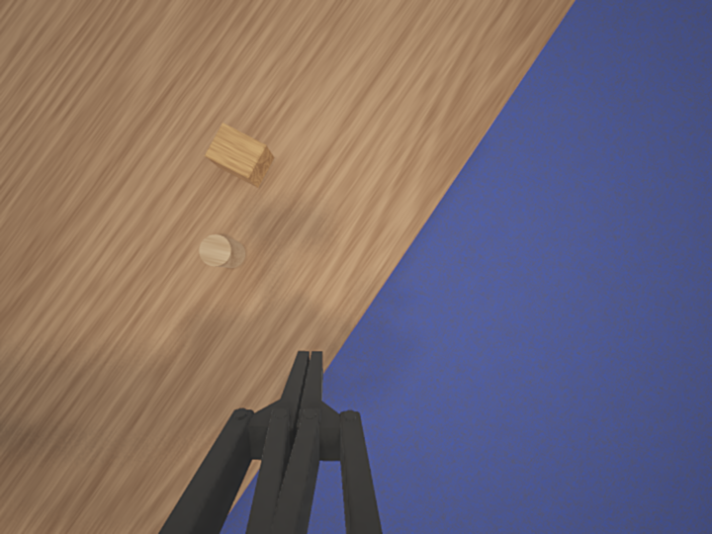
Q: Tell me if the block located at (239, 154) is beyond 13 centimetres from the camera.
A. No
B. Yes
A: B
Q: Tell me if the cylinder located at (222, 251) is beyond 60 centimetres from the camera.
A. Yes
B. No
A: B
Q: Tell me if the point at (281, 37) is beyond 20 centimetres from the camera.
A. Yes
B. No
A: A
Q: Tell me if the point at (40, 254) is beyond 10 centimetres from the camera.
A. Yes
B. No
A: A
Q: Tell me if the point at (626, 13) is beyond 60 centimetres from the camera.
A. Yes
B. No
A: A
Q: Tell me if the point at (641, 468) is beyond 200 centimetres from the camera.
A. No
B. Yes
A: A
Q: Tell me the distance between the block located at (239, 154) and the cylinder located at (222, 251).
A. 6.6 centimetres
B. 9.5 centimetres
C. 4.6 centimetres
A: B
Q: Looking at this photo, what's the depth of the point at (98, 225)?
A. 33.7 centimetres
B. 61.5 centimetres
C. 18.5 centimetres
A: A
